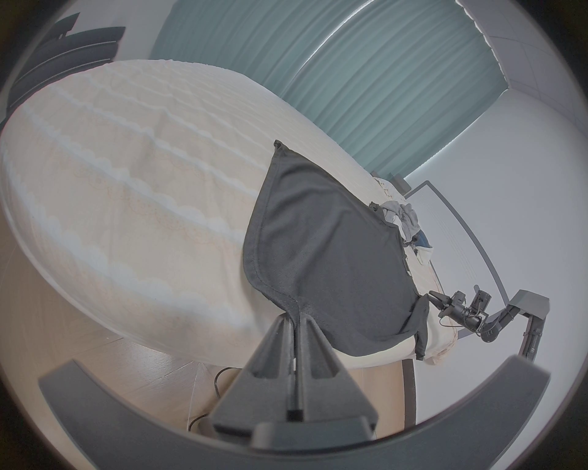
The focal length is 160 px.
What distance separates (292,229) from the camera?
0.208 metres

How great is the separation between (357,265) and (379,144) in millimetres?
1814

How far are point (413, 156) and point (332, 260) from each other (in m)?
2.143

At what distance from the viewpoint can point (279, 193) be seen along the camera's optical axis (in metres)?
0.231

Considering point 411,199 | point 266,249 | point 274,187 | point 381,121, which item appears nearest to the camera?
point 266,249

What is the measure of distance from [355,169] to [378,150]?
102.1 cm

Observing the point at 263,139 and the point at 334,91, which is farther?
the point at 334,91

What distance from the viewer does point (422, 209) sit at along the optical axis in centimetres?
137.0

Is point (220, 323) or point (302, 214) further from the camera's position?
point (302, 214)

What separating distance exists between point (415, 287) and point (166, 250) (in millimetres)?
664

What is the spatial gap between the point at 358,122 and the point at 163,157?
70.34 inches

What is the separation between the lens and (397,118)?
48.57 inches

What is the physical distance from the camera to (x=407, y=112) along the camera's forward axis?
45.30 inches

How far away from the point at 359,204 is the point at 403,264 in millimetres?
269

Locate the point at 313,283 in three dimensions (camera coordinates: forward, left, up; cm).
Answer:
(18.3, -2.4, -5.6)

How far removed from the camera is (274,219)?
19.5 cm

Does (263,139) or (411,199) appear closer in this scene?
(263,139)

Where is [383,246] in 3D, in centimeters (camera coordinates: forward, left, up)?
(42.4, -26.1, -3.2)

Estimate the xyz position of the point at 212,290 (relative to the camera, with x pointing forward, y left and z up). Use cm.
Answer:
(11.5, 6.4, -4.4)

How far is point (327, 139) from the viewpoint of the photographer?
0.927 m

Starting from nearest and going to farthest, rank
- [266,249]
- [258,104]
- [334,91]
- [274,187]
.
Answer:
1. [266,249]
2. [274,187]
3. [258,104]
4. [334,91]

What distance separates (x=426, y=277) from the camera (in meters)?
0.736

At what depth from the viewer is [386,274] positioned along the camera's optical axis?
0.339m
